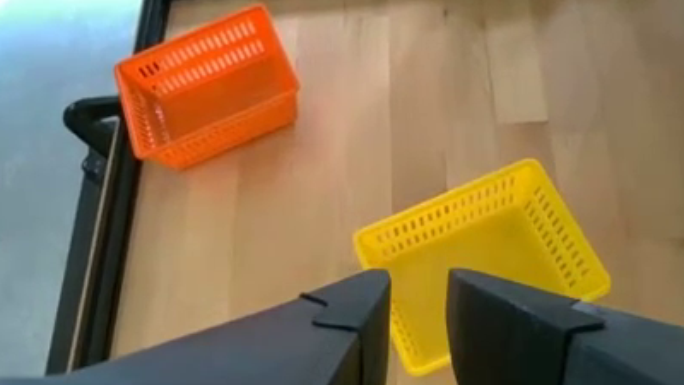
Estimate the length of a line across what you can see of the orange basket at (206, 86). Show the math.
Physical size: about 11.6 cm
Edges: (182, 36), (228, 147)
Size in the image = sqrt((228 - 182)^2 + (147 - 36)^2) = 120 px
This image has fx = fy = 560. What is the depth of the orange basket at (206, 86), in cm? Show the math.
Distance from the camera = focal length * physical size / size in the image = 560 * 11.6 / 120 = 54.1 cm
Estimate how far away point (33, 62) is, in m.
1.715
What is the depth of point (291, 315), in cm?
7.2
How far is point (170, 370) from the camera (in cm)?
4.9
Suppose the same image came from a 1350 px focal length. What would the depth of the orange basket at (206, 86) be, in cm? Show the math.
Distance from the camera = focal length * physical size / size in the image = 1350 * 11.6 / 120 = 130.5 cm
